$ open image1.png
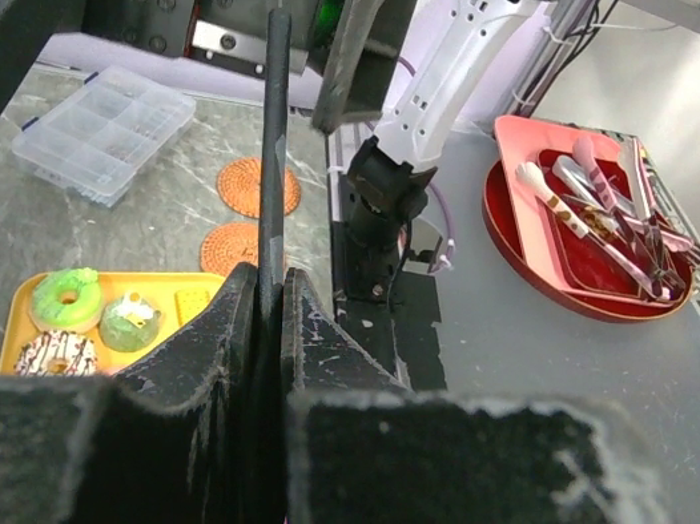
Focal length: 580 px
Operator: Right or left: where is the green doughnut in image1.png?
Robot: left
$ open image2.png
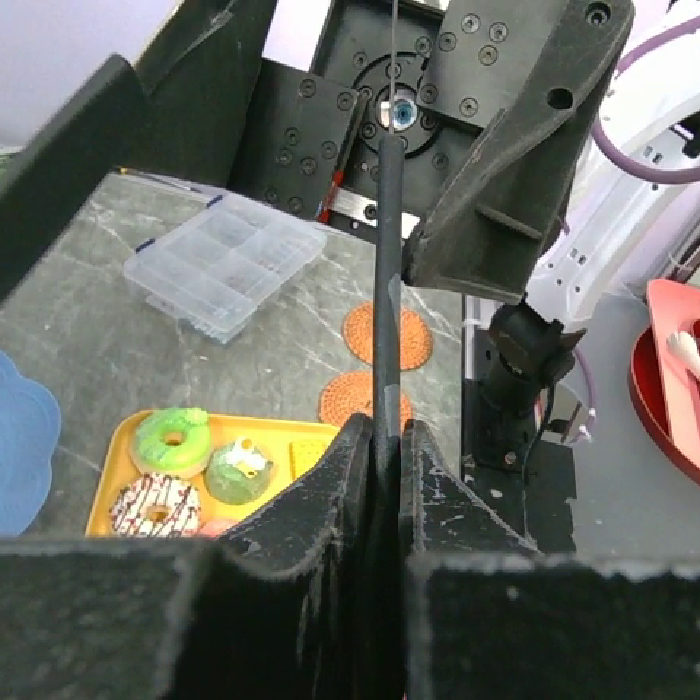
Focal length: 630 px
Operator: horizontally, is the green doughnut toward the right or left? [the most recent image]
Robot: left
